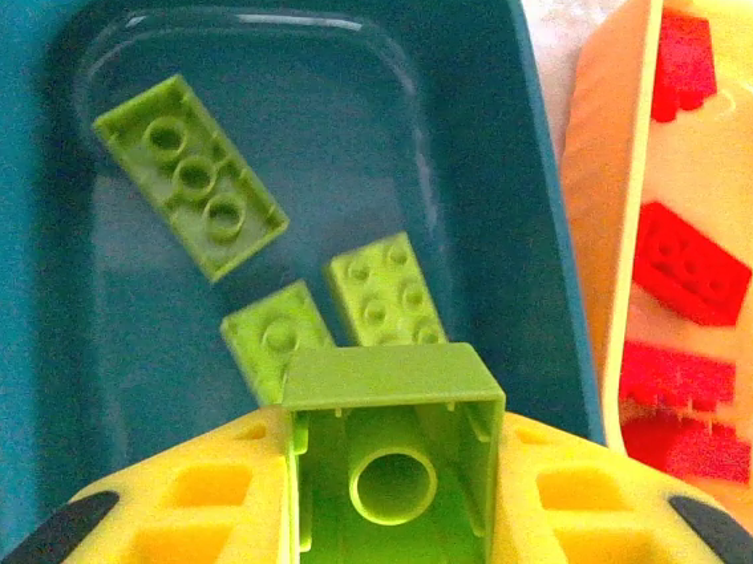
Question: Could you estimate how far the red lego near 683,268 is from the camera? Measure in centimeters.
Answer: approximately 23.4 cm

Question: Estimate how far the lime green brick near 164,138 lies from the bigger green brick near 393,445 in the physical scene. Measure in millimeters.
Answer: approximately 141 mm

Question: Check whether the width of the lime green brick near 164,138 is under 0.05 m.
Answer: yes

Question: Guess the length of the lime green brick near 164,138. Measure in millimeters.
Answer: approximately 63 mm

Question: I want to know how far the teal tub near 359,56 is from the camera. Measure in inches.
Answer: approximately 8.7 in

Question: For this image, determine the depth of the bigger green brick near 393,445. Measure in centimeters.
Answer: approximately 7.7 cm

